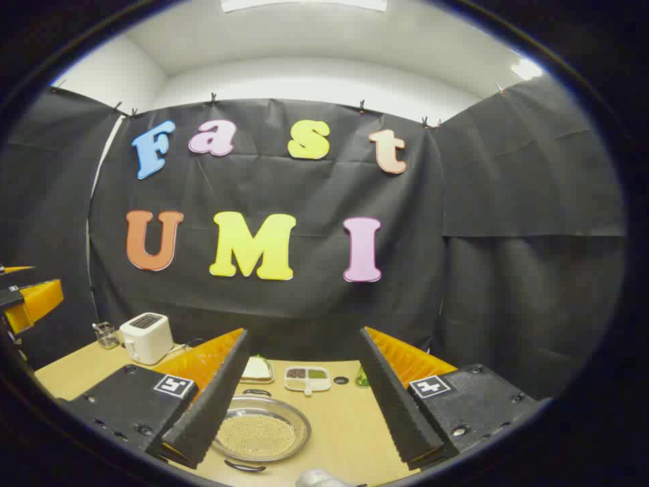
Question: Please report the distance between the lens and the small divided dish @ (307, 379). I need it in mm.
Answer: 608 mm

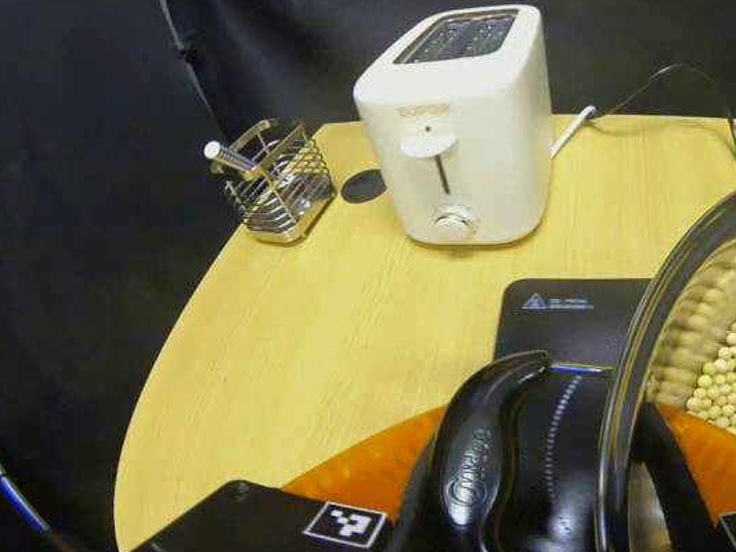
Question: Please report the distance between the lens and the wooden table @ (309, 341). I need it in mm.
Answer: 339 mm

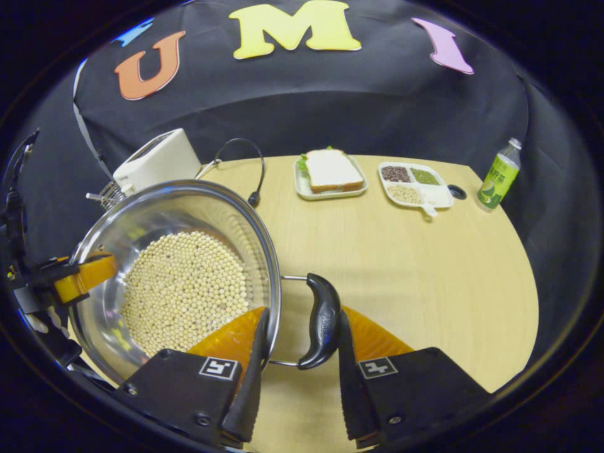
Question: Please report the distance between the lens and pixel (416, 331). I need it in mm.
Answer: 209 mm

